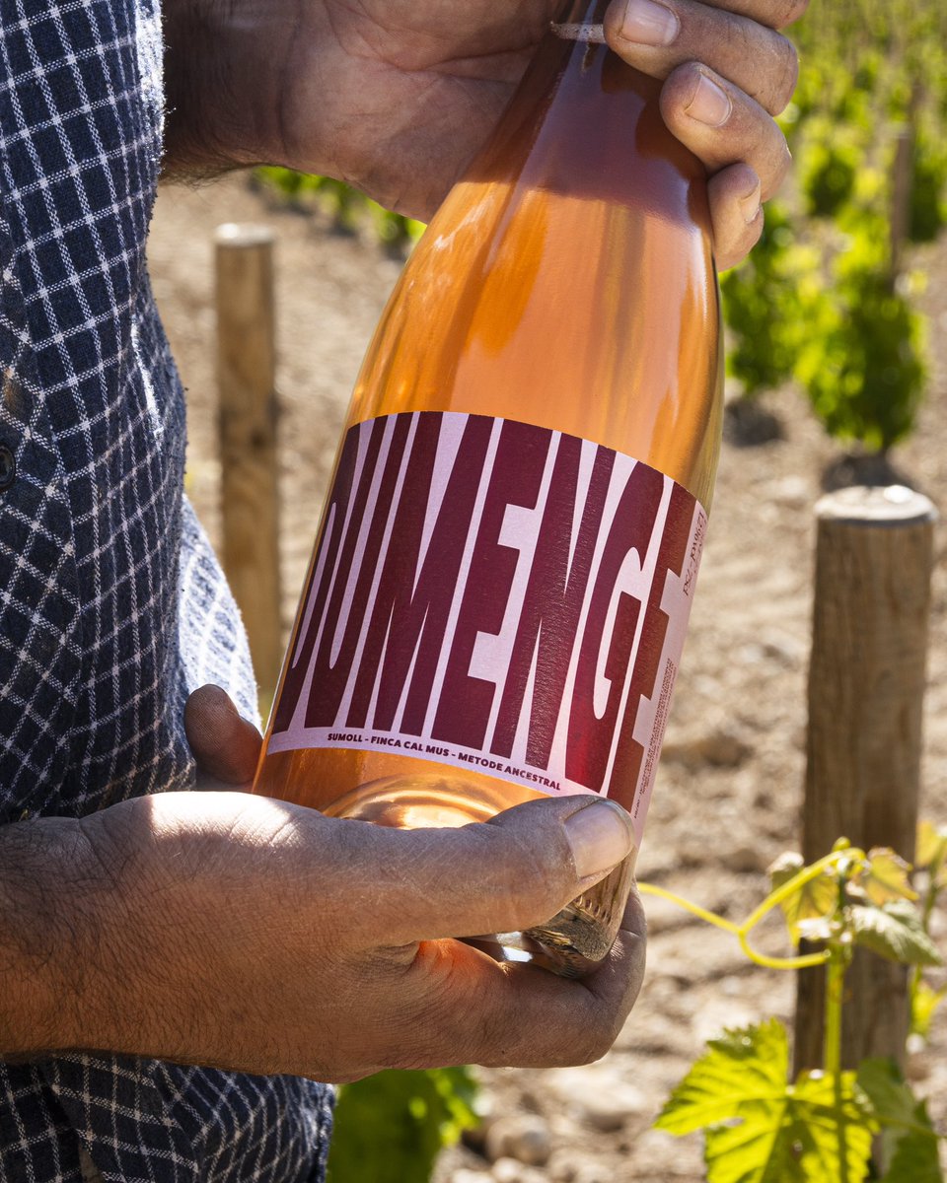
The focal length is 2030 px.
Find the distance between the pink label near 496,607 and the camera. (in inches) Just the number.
18.2
